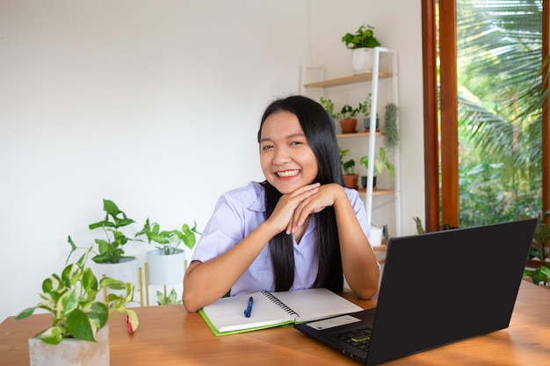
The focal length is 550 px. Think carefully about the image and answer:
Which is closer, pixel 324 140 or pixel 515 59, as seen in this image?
pixel 324 140

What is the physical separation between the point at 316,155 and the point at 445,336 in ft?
2.40

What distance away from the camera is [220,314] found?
1.24m

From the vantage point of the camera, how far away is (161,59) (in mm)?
3600

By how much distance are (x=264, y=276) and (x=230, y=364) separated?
66 centimetres

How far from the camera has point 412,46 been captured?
328 cm

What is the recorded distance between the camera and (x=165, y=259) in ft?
10.6

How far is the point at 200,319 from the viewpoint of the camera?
1241mm

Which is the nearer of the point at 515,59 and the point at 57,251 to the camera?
the point at 515,59

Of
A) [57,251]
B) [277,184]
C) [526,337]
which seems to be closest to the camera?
[526,337]

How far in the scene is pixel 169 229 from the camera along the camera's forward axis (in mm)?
3658

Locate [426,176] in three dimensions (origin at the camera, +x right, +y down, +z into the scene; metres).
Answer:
(0.89, -0.04, 3.23)

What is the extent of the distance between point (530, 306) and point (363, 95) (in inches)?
100

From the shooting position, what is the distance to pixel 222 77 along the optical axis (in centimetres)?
379

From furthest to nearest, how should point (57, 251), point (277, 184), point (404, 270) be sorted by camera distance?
1. point (57, 251)
2. point (277, 184)
3. point (404, 270)

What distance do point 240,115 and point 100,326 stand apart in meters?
3.15

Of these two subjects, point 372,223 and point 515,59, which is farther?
point 372,223

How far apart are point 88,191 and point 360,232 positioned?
2.36m

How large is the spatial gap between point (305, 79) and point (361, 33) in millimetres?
695

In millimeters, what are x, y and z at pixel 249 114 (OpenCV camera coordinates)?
(-183, -485, 3885)

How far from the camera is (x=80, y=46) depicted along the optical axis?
3383 mm

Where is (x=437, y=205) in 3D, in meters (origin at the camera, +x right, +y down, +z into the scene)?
(0.96, 0.13, 3.22)

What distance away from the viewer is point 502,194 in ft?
9.61
